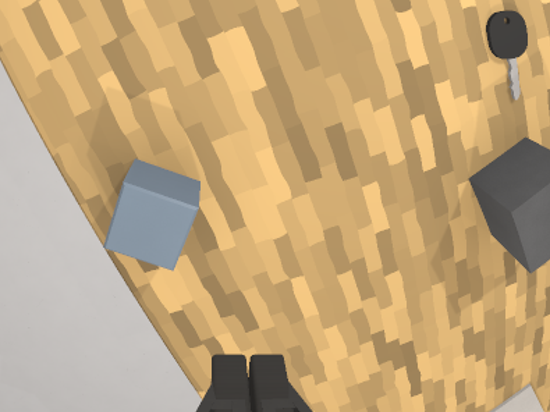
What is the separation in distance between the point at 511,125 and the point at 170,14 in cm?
19.9

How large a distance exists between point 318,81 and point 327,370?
0.194 metres

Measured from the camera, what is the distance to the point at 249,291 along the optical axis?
26.5 centimetres

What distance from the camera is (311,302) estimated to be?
0.274m

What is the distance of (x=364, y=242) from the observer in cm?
26.1

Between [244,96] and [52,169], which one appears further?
[52,169]

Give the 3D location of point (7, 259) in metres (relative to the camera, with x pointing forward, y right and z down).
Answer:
(0.934, -0.632, 0.123)

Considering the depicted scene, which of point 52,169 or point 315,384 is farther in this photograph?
point 52,169

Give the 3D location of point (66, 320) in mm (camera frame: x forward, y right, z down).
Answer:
(1023, -521, 288)

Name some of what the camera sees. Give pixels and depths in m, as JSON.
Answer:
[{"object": "key", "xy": [508, 42], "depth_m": 0.218}, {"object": "block", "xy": [153, 215], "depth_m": 0.198}]

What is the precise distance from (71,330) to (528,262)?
3.554 ft

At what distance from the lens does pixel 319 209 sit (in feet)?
0.815

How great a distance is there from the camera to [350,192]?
247 mm

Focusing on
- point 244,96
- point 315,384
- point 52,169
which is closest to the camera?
point 244,96

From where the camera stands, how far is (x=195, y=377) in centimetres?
28.9

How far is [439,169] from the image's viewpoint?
0.248m

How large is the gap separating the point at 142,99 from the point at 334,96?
0.314ft

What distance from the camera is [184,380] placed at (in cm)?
114.5
